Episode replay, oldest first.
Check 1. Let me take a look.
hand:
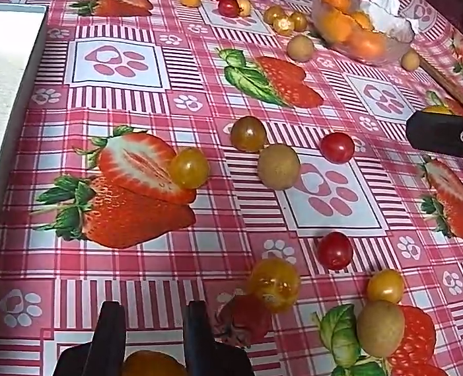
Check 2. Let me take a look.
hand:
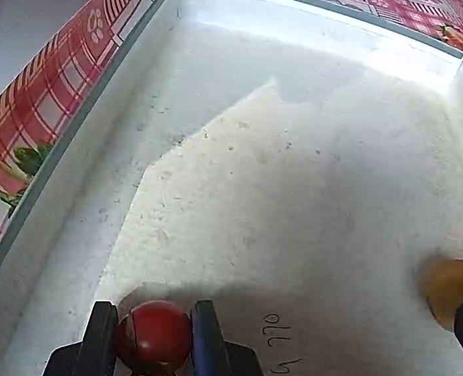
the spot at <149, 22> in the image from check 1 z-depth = 0.350 metres.
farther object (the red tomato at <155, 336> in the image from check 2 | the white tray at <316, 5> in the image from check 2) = The white tray.
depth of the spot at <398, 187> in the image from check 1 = 0.286 metres.
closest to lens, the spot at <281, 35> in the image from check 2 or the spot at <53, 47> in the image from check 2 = The spot at <53, 47> in the image from check 2.
